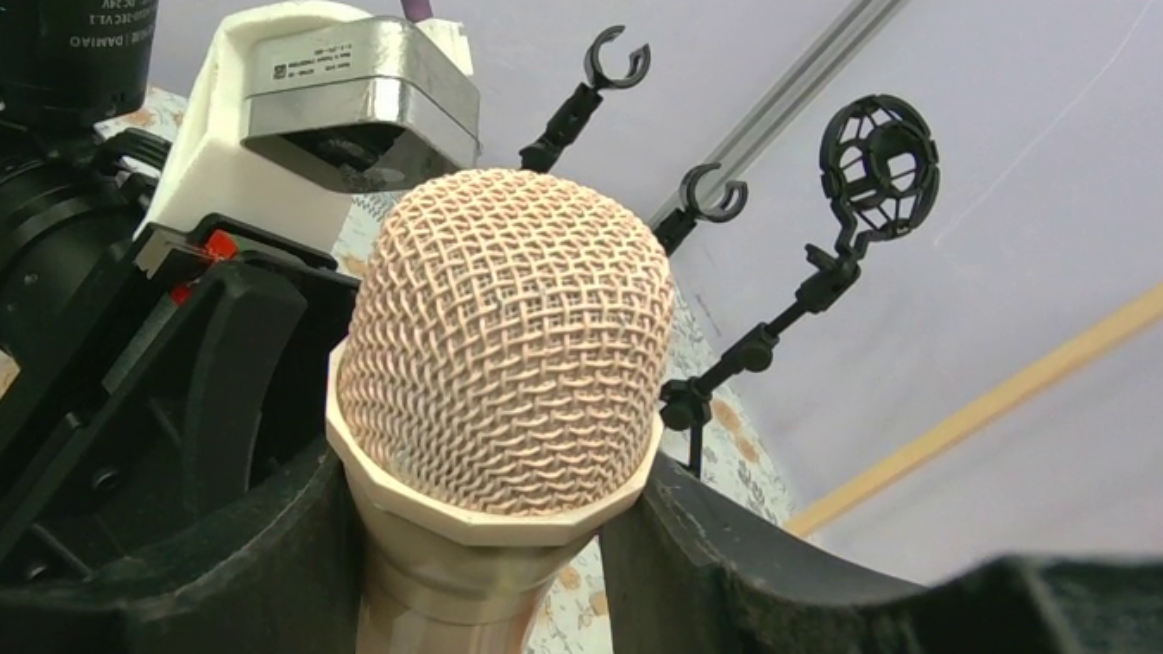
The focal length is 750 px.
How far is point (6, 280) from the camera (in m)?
0.186
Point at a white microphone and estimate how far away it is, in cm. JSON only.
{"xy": [499, 358], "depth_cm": 9.0}
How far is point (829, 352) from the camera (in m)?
0.734
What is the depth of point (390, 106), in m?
0.144
